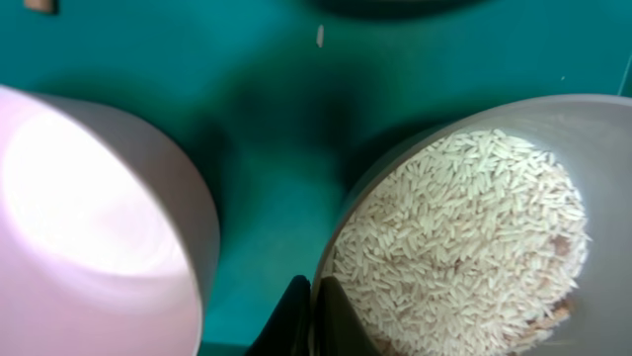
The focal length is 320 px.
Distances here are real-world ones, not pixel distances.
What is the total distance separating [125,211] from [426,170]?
0.126 metres

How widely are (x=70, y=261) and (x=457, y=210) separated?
0.170 m

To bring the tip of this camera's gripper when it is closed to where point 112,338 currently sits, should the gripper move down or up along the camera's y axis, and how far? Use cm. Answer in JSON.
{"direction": "down", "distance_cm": 3.2}

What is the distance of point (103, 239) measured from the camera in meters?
0.143

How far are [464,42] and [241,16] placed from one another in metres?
0.079

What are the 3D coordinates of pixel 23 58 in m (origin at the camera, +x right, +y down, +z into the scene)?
(-0.114, -0.046, 0.124)

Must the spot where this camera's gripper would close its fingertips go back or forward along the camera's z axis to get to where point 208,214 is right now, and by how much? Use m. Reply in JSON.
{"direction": "forward", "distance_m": 0.024}

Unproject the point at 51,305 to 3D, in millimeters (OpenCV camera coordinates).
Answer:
(-113, 55, 137)

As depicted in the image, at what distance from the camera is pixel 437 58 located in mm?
114

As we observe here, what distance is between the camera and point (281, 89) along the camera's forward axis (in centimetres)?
12.0

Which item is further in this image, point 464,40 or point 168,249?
point 168,249

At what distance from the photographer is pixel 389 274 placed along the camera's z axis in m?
0.127

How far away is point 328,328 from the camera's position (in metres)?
0.064

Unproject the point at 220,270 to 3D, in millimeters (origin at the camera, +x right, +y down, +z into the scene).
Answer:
(-42, 43, 145)

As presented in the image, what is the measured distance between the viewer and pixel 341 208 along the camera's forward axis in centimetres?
13.2

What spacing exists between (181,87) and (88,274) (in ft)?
0.322

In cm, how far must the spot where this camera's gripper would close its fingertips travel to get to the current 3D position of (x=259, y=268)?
5.5

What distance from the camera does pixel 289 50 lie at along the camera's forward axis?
116 mm

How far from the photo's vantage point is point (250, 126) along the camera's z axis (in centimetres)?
12.5

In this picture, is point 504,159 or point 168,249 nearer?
point 504,159

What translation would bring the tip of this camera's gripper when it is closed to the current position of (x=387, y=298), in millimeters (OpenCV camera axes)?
(30, 14, 33)

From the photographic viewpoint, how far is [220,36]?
0.116 meters

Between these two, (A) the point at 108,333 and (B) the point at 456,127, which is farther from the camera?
(A) the point at 108,333

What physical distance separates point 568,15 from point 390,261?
0.346 ft
